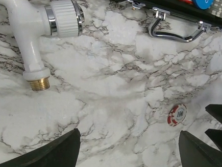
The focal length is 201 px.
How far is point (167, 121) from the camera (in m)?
0.41
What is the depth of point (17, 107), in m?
0.24
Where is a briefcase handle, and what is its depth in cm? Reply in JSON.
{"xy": [173, 37], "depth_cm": 34.0}
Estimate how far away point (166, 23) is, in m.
0.33
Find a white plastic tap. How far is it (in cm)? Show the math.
Position in the image: (35, 31)
Edges: (15, 37), (80, 8)
Apparent size = √((80 - 15)² + (37 - 8)²) = 71 px
True size ≈ 7.4 cm
Depth = focal length × true size / apparent size = 201 × 7.4 / 71 = 20.9 cm
